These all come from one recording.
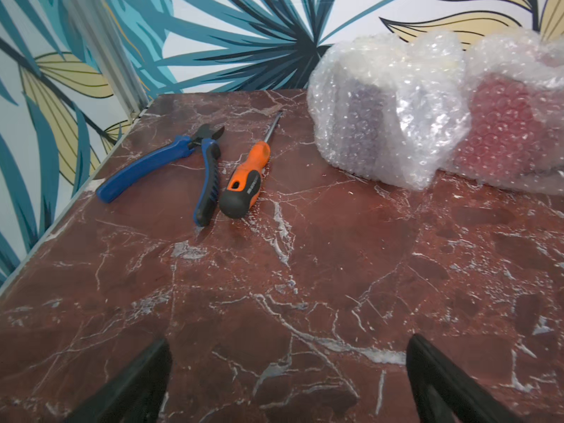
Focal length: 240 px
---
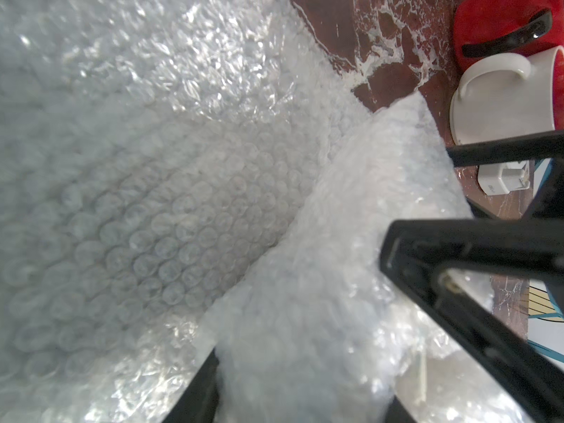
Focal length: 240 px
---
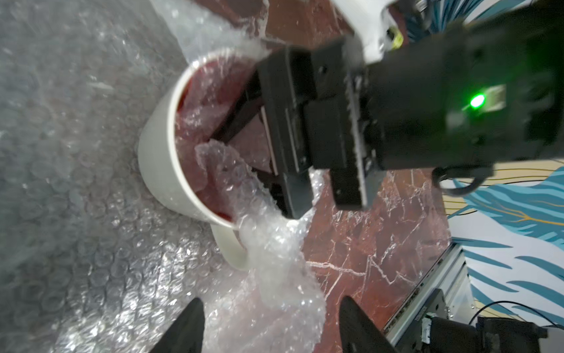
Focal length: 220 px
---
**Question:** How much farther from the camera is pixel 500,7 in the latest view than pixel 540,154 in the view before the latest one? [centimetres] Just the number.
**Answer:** 39.4

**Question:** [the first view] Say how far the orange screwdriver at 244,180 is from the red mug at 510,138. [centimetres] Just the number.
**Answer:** 22.4

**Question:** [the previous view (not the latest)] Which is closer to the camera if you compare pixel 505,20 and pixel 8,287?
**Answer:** pixel 8,287

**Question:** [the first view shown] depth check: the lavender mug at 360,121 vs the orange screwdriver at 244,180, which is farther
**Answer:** orange screwdriver

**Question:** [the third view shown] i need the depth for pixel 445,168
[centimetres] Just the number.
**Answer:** 10.2

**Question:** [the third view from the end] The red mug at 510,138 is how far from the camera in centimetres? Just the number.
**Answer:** 18.9

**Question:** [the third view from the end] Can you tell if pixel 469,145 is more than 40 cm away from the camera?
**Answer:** No.

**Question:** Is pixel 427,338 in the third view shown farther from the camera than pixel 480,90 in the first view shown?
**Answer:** Yes.

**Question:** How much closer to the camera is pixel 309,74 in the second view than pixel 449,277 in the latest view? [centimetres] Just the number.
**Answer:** 33.7

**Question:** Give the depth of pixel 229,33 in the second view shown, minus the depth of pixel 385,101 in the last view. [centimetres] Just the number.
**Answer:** 2.5

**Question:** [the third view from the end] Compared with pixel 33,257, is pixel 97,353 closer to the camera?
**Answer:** Yes.

